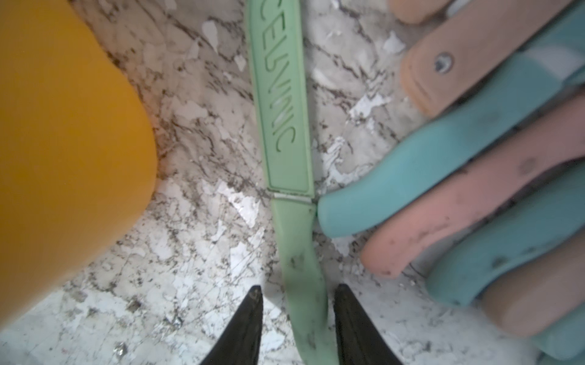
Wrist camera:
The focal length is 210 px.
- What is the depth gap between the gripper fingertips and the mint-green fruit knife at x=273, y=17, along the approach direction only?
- 2.0 cm
